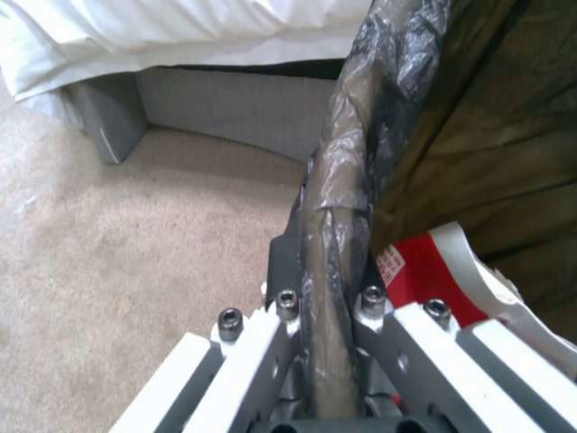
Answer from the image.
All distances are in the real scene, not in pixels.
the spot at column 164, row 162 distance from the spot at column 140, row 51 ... 9.7 inches
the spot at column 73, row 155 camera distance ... 31.3 inches
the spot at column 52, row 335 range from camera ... 19.6 inches
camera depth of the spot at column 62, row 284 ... 21.8 inches
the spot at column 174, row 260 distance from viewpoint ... 22.3 inches
